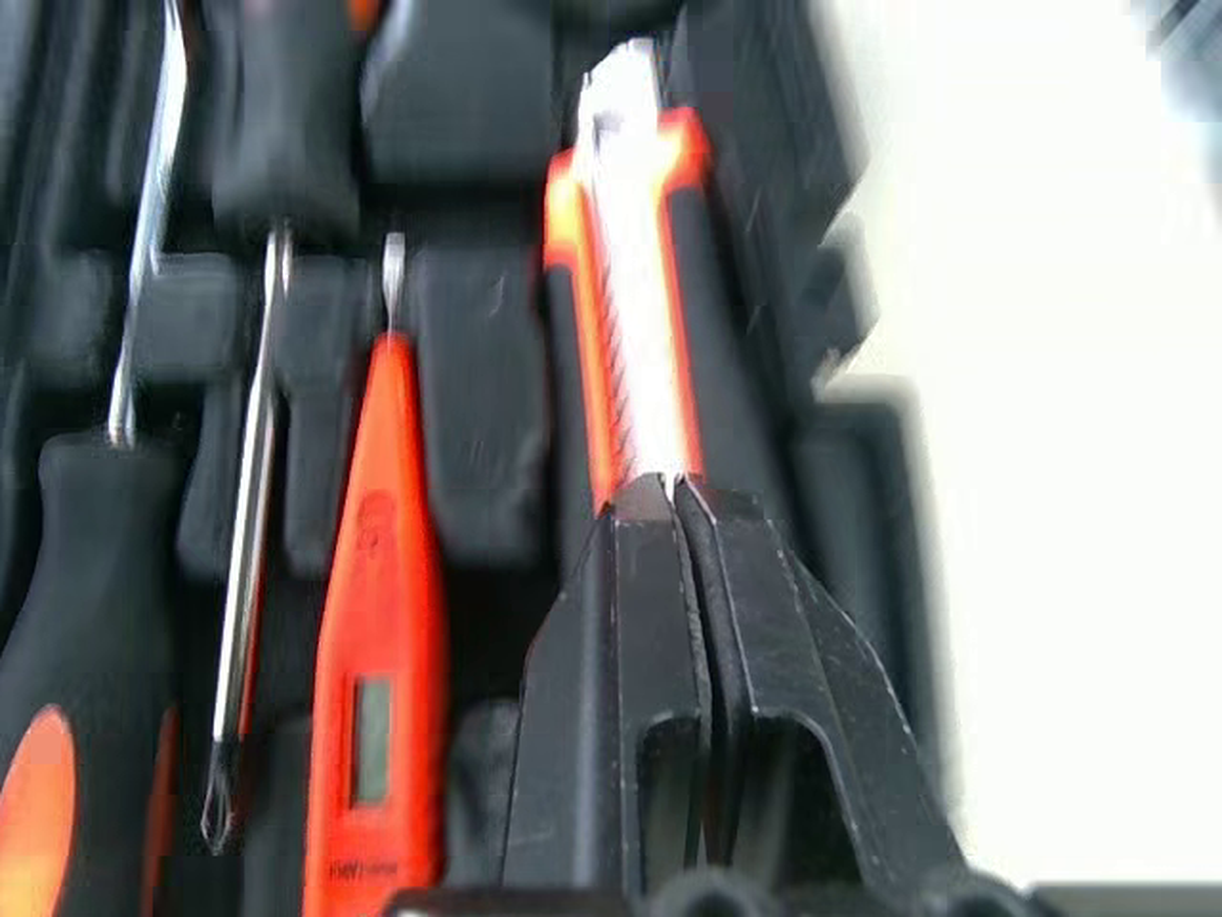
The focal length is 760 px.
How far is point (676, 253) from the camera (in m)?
0.12
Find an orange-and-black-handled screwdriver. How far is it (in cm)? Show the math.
Pixel: (379, 679)
Opposite edges: (331, 575), (439, 578)
Size in the image = sqrt((439 - 331)^2 + (578 - 575)^2) = 108 px
Physical size: about 1.5 cm
Depth = focal length * physical size / size in the image = 760 * 1.5 / 108 = 10.6 cm
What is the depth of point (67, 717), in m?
0.10
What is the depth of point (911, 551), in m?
0.10
